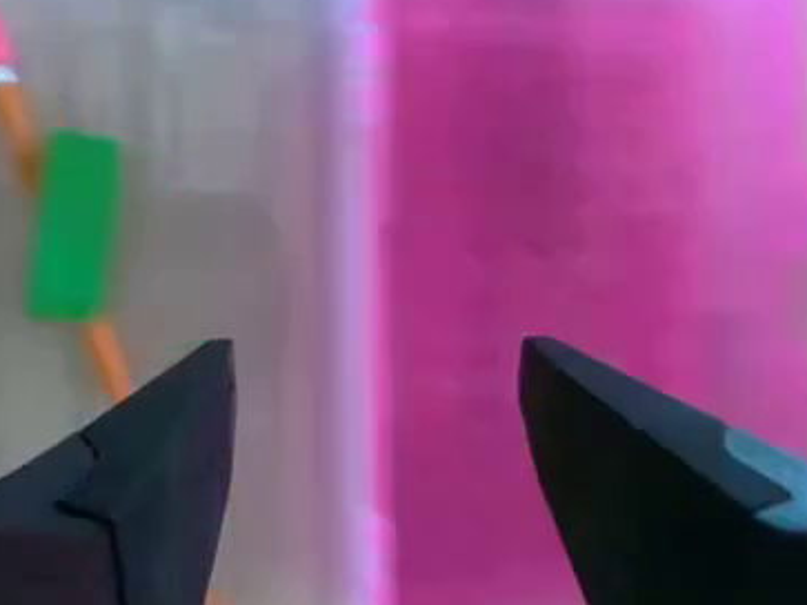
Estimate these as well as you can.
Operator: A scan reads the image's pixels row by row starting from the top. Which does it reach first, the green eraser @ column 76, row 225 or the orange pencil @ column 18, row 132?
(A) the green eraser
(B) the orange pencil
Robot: B
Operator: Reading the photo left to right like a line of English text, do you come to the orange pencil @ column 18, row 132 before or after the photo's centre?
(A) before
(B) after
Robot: A
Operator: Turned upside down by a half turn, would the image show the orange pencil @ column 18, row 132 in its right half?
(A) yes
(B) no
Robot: A
